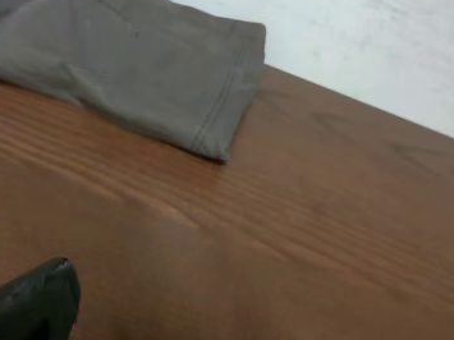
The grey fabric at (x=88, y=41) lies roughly 39 centimeters from the fingertips.
